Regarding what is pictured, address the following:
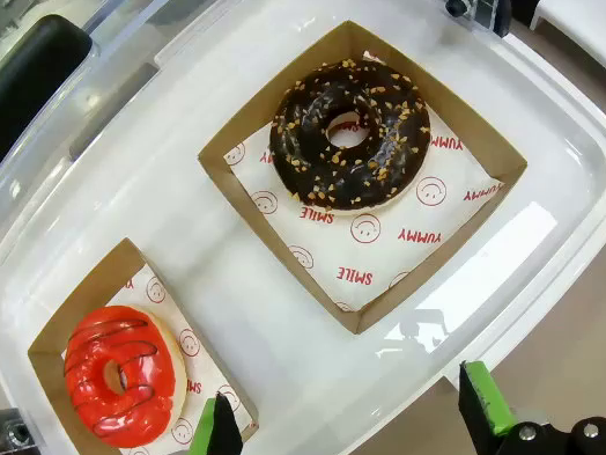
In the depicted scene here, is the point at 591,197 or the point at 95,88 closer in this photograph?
the point at 591,197

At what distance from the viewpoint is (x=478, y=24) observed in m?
0.23

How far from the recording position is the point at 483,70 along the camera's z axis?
23.7 centimetres

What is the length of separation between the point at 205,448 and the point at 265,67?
0.824 ft

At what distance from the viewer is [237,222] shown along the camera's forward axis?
0.863 ft

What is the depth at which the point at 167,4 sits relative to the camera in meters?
0.27

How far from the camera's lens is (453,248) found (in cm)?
21.8

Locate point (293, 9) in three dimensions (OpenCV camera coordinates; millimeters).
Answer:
(-7, -163, 286)

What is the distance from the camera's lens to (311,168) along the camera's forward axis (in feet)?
0.73

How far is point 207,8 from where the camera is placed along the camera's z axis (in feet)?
0.95

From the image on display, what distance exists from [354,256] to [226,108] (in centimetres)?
13.7

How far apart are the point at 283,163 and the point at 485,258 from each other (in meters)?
0.12

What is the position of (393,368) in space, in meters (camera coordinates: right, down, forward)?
(0.051, 0.078, 0.220)

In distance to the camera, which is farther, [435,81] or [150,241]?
[150,241]

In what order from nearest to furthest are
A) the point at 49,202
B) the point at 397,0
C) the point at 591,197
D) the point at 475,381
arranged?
the point at 475,381 → the point at 591,197 → the point at 397,0 → the point at 49,202

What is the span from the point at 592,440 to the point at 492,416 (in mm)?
28

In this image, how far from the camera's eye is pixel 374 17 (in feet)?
0.88
